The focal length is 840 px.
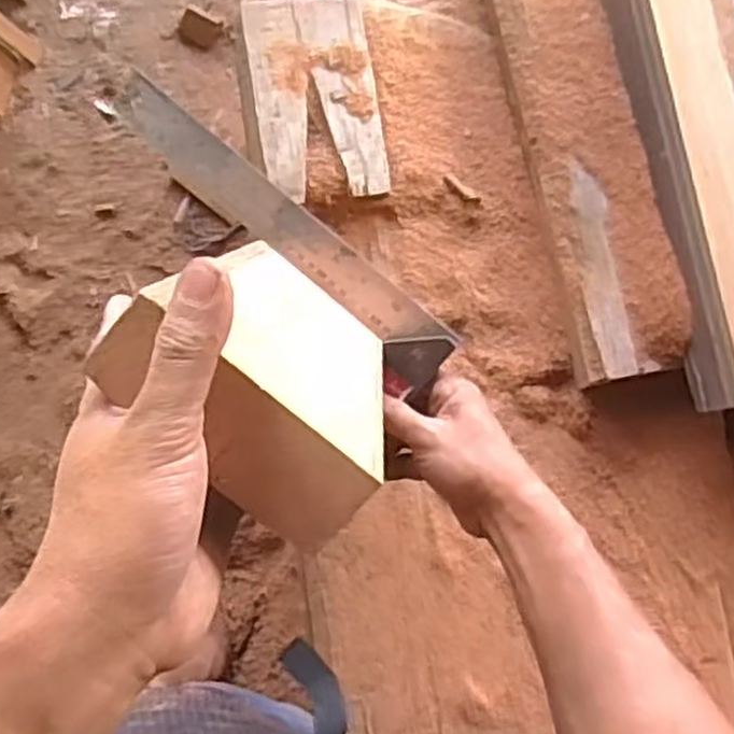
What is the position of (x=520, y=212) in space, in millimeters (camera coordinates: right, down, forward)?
(145, -148, 832)

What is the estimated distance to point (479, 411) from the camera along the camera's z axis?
56.6 cm

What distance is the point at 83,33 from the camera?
1.410 metres

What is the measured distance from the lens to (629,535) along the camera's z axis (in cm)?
80.6

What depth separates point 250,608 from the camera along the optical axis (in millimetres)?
1355

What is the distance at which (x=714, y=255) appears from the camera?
0.752m

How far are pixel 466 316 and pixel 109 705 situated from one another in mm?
596

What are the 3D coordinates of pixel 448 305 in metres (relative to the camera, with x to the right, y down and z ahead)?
(0.075, -0.059, 0.816)

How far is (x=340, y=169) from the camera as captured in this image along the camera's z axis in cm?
80.2

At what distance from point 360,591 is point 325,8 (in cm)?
55.5

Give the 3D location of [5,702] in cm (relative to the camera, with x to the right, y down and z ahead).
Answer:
(-11.3, 10.5, 25.2)

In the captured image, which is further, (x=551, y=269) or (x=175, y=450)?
(x=551, y=269)

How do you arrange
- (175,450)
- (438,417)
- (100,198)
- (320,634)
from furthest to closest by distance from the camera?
1. (100,198)
2. (320,634)
3. (438,417)
4. (175,450)

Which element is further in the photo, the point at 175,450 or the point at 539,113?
the point at 539,113

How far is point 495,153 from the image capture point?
0.841 m

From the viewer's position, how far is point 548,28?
82.2 cm

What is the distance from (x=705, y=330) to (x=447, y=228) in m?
0.246

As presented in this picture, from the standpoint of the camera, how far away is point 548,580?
0.511 meters

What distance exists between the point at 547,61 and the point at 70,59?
0.924 meters

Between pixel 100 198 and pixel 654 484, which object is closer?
pixel 654 484

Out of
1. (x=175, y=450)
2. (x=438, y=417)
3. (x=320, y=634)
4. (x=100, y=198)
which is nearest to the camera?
(x=175, y=450)

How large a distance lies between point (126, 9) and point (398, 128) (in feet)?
2.752

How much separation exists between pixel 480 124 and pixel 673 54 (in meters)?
0.176
